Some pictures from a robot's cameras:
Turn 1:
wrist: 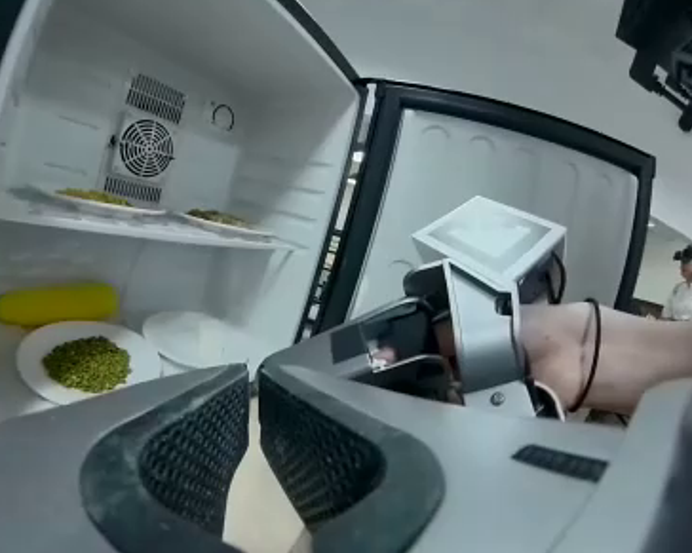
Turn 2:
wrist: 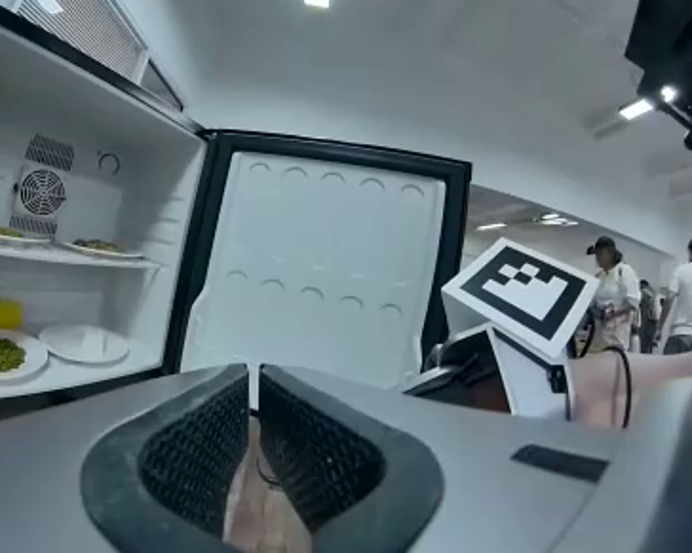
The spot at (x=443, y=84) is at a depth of 109.1 inches.
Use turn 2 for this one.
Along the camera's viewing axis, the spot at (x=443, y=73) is 108.3 inches out.
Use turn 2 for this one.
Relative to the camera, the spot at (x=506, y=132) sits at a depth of 115.4 inches.
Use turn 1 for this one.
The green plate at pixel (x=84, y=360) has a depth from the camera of 8.4 inches.
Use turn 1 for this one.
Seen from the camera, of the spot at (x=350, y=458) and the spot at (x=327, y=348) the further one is the spot at (x=327, y=348).
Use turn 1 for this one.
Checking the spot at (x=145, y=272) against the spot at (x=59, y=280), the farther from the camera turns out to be the spot at (x=145, y=272).
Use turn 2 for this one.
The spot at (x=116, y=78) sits 8.9 inches from the camera.
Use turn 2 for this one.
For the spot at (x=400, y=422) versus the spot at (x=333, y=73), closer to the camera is the spot at (x=400, y=422).
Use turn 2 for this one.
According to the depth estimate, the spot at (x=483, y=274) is 6.3 inches from the camera.
